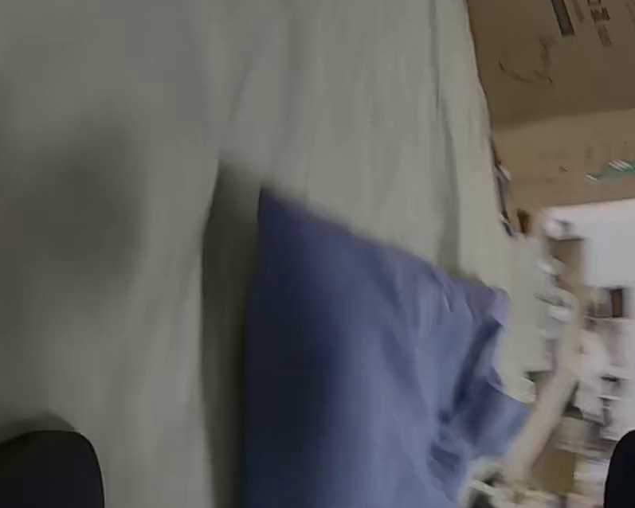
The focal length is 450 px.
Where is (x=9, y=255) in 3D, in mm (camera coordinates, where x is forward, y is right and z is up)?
(103, -82, -2)

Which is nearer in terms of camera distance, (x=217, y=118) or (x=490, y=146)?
(x=217, y=118)

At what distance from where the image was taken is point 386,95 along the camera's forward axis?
1.201 feet

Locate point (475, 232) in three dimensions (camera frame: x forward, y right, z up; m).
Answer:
(0.637, 0.231, 0.030)

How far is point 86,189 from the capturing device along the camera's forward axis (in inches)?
4.95

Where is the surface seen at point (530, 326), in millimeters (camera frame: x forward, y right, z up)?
(837, 424, -150)

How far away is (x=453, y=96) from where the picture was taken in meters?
0.616

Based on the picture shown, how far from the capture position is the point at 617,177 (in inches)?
38.23

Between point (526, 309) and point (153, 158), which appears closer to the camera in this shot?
point (153, 158)

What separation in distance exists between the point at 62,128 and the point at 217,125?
2.92 inches

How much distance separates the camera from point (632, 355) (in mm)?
2602

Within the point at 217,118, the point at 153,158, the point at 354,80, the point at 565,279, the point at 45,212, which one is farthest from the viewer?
the point at 565,279

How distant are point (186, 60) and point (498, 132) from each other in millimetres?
789

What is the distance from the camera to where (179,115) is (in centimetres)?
16.1

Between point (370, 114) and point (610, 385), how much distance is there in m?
3.170

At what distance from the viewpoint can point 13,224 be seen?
4.11 inches

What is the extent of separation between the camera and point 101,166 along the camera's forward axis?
0.429 feet

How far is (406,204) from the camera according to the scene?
0.379 m

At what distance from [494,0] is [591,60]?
28.4 cm

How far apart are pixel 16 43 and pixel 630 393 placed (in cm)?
348.8

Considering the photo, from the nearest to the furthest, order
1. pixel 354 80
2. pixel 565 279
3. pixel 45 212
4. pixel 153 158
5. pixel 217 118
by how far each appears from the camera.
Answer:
pixel 45 212 < pixel 153 158 < pixel 217 118 < pixel 354 80 < pixel 565 279

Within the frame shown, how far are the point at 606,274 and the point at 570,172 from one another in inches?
86.83

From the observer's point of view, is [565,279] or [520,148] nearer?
[520,148]
